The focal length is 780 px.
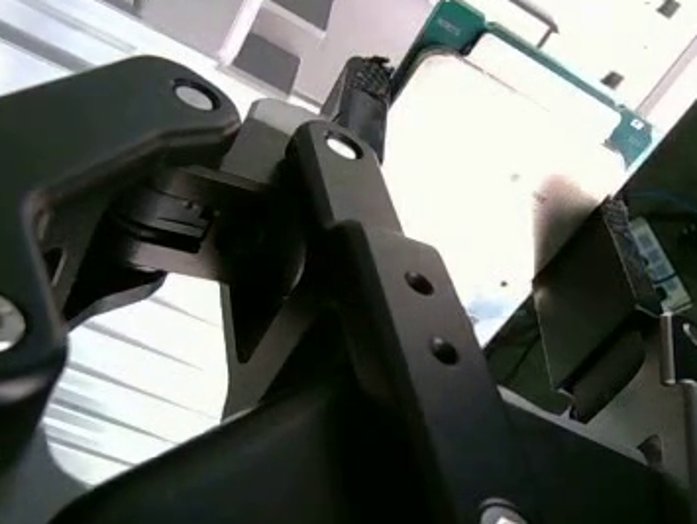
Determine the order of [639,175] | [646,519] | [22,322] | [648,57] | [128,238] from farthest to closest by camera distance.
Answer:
[639,175] → [648,57] → [128,238] → [646,519] → [22,322]

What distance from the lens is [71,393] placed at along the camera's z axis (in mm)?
520

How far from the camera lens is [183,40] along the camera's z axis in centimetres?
21.8

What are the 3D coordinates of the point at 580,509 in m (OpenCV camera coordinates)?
(0.026, 0.028, 0.084)

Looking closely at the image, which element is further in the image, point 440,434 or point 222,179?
point 222,179

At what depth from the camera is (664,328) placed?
123mm

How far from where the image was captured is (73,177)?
0.086 m

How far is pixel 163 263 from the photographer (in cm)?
11.0

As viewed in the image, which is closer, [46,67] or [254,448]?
[254,448]

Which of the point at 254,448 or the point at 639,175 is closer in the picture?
the point at 254,448

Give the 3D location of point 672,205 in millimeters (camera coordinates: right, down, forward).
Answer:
(563, -100, 1317)

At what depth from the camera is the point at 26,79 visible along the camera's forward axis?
15.29 inches

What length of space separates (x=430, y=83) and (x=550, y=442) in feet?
0.228

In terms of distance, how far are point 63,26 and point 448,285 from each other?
1.085 ft

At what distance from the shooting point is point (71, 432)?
545mm

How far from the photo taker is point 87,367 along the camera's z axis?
1.652ft

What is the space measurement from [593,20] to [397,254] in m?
0.294

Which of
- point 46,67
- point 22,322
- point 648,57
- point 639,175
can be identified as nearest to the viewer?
point 22,322

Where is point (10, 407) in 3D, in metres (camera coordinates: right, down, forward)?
(-0.027, 0.012, 0.063)

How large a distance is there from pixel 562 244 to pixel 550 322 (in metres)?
0.016

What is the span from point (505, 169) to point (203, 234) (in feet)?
0.198

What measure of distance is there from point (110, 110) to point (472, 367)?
0.054 meters

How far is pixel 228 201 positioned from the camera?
0.356ft
